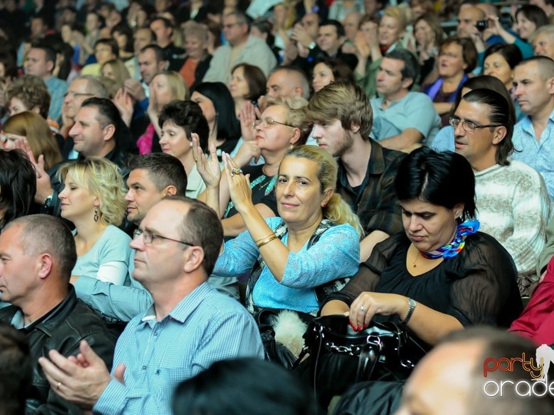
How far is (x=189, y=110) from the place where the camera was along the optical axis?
488cm

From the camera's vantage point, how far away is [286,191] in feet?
11.0

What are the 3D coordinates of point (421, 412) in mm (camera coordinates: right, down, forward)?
(244, 346, 1414)

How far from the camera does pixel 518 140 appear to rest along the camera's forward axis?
4800 millimetres

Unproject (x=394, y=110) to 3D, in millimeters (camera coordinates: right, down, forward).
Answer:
(798, -662, 5708)

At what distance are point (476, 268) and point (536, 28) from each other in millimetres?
4525

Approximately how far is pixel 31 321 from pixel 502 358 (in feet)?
6.25

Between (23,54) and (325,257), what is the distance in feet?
28.2

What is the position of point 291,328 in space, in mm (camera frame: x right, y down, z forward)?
(53, 451, 3119)

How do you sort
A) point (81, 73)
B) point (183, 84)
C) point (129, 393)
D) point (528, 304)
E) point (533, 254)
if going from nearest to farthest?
1. point (129, 393)
2. point (528, 304)
3. point (533, 254)
4. point (183, 84)
5. point (81, 73)

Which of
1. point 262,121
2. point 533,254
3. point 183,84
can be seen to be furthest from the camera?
point 183,84

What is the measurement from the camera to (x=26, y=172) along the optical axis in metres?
4.01

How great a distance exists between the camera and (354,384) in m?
2.47

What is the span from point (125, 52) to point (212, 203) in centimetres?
598

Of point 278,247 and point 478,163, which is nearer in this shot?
point 278,247

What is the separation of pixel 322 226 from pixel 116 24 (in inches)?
303

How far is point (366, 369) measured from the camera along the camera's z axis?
2558mm

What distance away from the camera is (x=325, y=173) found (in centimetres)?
340

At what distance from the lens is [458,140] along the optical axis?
13.0ft

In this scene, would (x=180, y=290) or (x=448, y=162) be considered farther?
(x=448, y=162)

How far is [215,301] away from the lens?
2.49 m

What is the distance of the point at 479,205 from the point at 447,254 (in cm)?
99

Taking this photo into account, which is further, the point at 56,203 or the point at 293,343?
the point at 56,203
